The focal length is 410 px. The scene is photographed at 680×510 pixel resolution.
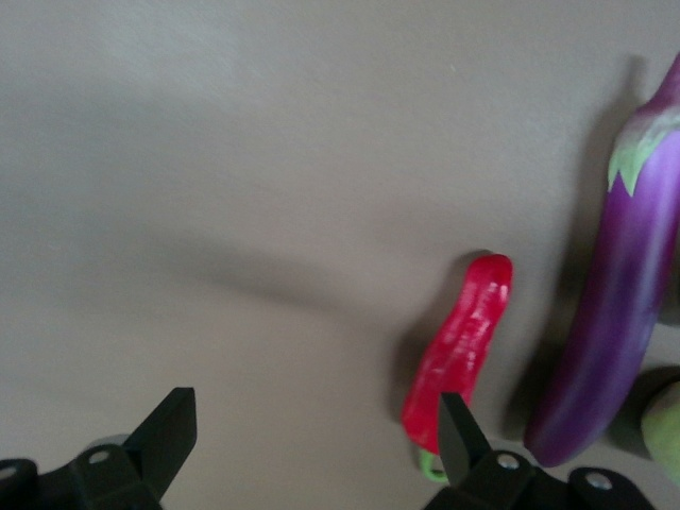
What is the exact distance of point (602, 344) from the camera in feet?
0.770

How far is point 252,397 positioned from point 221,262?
103mm

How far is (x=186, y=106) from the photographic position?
0.813 feet

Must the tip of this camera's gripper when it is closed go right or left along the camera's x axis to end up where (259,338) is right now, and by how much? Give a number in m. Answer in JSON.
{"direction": "left", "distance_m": 0.048}

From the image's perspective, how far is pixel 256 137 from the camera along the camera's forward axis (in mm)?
250

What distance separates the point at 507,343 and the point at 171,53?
0.912 feet

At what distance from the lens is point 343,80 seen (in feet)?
0.780

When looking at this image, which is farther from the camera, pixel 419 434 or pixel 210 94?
pixel 419 434

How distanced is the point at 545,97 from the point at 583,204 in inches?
2.67

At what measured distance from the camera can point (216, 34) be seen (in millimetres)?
236

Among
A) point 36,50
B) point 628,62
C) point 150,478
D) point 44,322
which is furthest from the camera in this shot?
point 44,322

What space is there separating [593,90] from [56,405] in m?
0.425

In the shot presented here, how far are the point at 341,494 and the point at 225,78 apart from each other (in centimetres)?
30.7

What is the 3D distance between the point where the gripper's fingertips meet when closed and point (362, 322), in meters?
0.117

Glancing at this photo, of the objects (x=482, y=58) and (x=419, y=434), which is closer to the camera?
(x=482, y=58)

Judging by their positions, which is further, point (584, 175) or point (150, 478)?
point (584, 175)

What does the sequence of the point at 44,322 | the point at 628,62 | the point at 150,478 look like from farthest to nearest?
the point at 44,322 > the point at 628,62 > the point at 150,478

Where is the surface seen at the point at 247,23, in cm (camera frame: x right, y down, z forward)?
(-5.5, -13.5, 23.3)

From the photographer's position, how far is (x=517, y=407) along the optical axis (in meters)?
0.287

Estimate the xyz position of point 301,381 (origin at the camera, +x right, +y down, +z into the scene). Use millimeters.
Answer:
(-30, 87, 293)

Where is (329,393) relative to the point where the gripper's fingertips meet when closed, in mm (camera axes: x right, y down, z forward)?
(1, 34, 130)

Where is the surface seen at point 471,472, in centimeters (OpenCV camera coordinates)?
(3.2, 5.4, 10.3)

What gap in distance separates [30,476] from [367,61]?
23.1cm

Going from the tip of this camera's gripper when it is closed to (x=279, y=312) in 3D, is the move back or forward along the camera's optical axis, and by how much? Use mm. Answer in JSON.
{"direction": "forward", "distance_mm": 116}

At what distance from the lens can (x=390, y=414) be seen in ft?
0.971

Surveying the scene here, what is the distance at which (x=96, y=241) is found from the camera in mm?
275

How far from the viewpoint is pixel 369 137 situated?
9.65 inches
